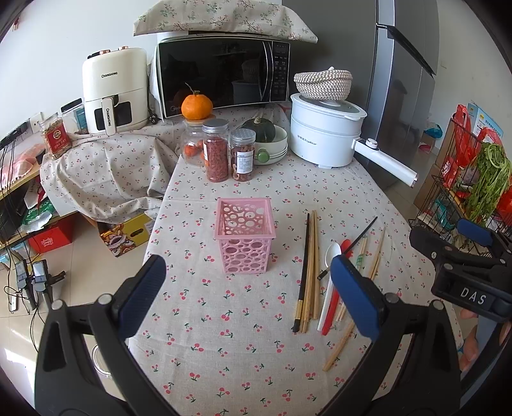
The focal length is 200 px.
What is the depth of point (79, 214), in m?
0.79
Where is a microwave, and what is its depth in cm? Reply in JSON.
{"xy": [233, 68], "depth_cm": 52.2}
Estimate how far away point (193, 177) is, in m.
0.50
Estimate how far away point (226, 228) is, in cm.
33.0
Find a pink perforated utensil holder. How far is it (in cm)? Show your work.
Position in the image: (242, 247)
Edges: (213, 235), (275, 235)
Size in the image = 275 − 213 = 62 px
True size ≈ 7.7 cm
Depth = focal length × true size / size in the image = 200 × 7.7 / 62 = 24.8 cm
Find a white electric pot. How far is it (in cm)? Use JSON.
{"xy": [324, 129], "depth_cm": 46.5}
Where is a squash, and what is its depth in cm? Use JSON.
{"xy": [196, 106], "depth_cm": 44.7}
